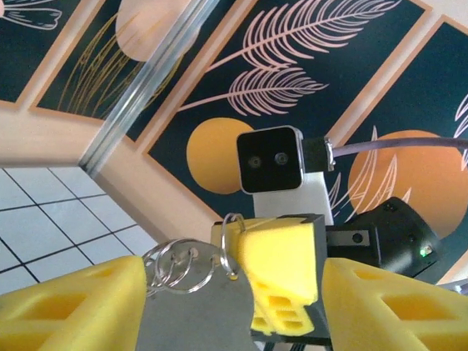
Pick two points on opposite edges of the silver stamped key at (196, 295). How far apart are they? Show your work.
Physical size ≈ 3.8 cm
Edges: (151, 295), (252, 295)
Apparent size = 252 - 151 = 101 px
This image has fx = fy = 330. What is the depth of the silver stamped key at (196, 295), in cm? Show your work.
Depth = focal length · physical size / apparent size = 330 · 3.8 / 101 = 12.4 cm
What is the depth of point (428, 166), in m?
0.66
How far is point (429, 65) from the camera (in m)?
0.66
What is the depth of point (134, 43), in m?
0.69
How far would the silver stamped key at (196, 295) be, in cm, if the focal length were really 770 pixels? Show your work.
Depth = focal length · physical size / apparent size = 770 · 3.8 / 101 = 29.0 cm
